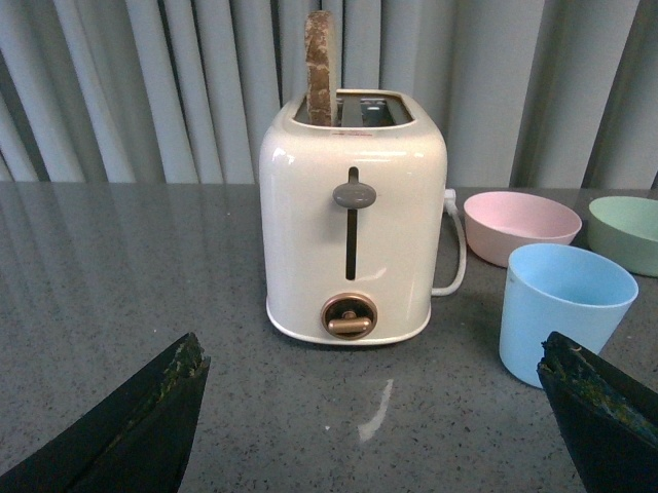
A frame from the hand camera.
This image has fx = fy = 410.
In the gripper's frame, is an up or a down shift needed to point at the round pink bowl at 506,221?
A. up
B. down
B

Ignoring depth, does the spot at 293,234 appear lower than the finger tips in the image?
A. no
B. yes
A

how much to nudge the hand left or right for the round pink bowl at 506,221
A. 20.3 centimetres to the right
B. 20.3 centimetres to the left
A

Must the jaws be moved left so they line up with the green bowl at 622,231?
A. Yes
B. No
B

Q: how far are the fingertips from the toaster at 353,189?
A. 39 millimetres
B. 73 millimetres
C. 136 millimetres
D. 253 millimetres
C

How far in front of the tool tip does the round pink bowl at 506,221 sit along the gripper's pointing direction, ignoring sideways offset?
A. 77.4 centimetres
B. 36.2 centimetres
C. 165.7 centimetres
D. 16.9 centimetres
B

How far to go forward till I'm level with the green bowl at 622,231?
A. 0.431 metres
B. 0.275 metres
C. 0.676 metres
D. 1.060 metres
B

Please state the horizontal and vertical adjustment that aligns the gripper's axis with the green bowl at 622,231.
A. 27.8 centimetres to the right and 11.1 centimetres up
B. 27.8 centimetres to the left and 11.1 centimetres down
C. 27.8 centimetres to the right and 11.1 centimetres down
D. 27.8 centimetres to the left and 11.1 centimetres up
C

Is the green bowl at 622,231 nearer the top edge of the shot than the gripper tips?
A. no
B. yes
B

